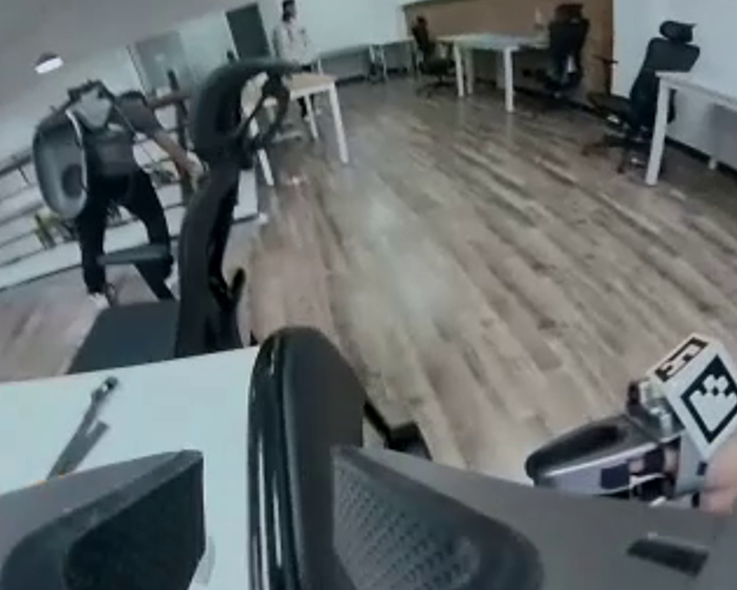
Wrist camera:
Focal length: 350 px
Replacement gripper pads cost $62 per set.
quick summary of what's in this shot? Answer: A tilted wide-angle view of an office with desks, black chairs and a couple of people, with gripper parts in the foreground.
How far away does the surface at [263, 289] sit from the point where this was shot? A rough figure will do. Answer: 1.8 m
how far apart the surface at [445, 118] and the surface at [59, 396]
A rough figure will do. Answer: 4.3 m
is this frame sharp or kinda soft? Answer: It's fairly soft and blurry, with little fine detail.
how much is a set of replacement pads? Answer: $62 per set
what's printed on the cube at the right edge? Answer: It has black-and-white square fiducial-style markers on its faces.
How far does the white table @ [8, 443] lie from the point of view of this shot? A rough figure will do. Answer: 0.3 m
In this picture, how far from the camera is the surface at [59, 396]? A rough figure will do. Answer: 0.4 m
